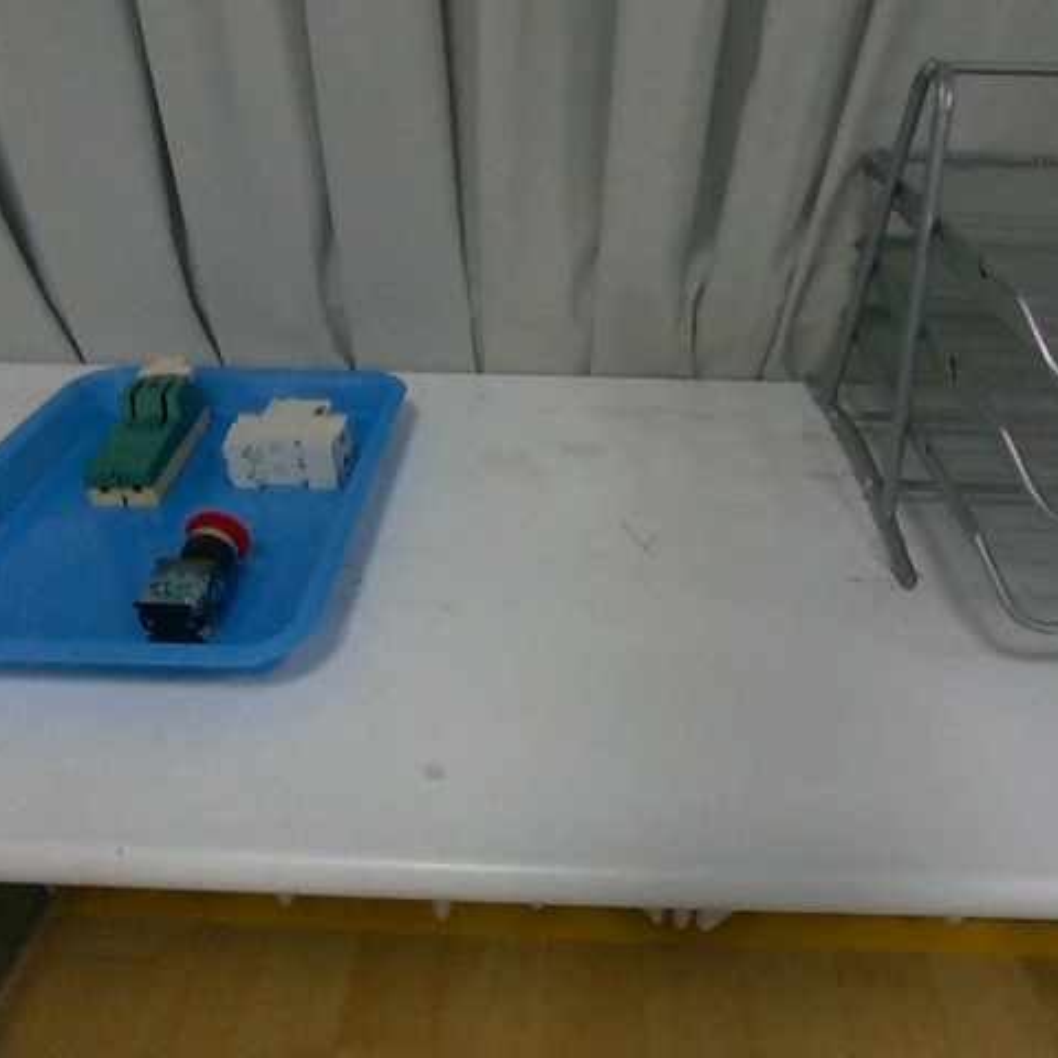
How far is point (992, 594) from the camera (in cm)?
44.9
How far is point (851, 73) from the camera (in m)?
0.579
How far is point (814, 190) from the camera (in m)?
0.630
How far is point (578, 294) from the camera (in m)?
0.700
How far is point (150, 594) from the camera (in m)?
0.467
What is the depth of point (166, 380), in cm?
63.8
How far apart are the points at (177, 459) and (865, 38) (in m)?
0.549
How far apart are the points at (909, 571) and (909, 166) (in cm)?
25.2
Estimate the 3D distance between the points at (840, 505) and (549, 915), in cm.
82.4
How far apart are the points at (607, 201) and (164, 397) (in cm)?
35.4
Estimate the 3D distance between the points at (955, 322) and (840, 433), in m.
0.174
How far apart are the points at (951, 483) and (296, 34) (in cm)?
52.0
